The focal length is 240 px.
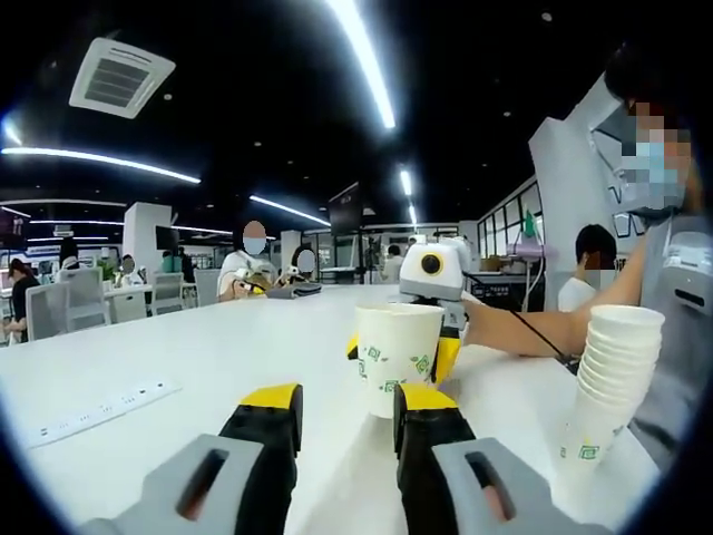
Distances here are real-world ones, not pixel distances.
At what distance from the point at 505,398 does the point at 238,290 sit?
4.359 feet

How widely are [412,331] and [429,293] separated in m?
0.133

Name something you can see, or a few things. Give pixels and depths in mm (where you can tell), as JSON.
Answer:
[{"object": "white table", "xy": [223, 357], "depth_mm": 387}, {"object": "power strip", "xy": [100, 407]}]

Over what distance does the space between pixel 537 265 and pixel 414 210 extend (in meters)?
3.807

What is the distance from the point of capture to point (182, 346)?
0.413 metres

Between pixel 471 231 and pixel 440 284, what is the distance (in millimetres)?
6674

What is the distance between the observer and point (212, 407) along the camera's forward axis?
0.720 ft

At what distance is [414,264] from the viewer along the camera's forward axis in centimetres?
27.2

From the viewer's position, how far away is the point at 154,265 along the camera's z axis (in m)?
3.937

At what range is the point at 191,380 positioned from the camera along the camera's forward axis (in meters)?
0.275

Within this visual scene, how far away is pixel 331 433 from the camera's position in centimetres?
20.2

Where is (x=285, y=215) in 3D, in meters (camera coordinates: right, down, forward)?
(-1.755, -1.622, 5.675)

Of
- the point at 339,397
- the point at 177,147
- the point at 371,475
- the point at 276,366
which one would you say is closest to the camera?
the point at 371,475

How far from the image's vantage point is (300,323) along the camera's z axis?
663mm

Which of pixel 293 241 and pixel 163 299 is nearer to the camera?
pixel 163 299

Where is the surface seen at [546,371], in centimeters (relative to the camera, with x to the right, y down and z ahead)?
(30.4, 14.6, 26.1)

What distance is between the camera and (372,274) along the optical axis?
201.65 inches

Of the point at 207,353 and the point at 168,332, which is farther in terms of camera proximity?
the point at 168,332
